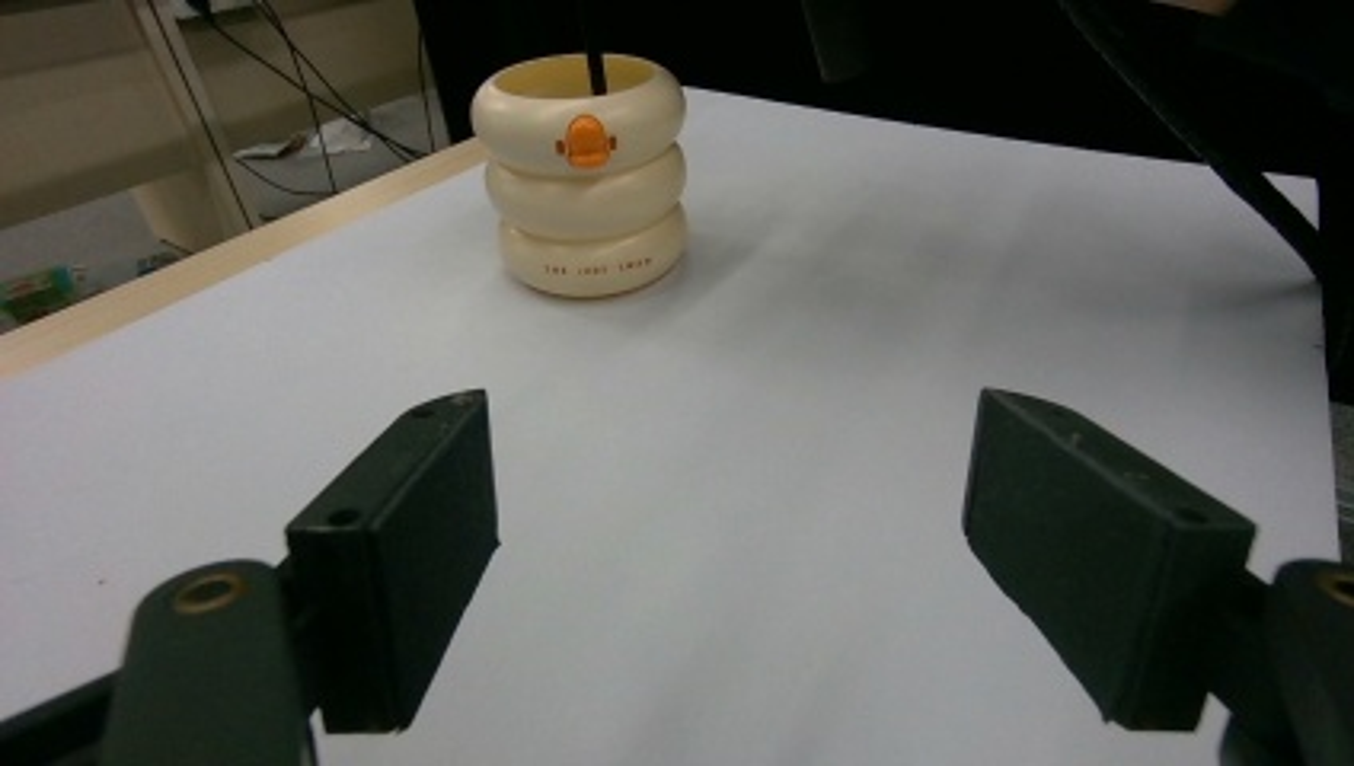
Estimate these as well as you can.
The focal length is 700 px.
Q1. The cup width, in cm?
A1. Around 9.6 cm.

